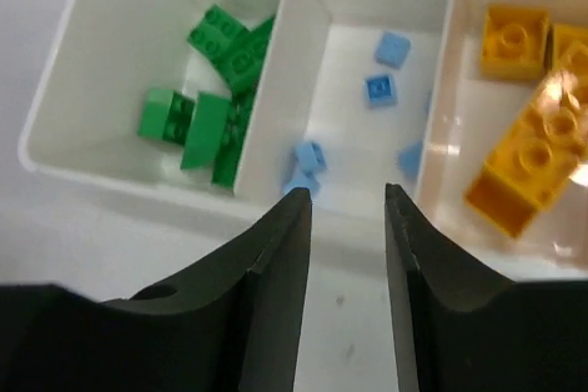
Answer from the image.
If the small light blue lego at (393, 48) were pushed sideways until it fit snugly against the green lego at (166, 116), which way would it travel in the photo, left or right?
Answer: left
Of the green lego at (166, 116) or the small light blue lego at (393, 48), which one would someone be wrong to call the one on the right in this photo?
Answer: the green lego
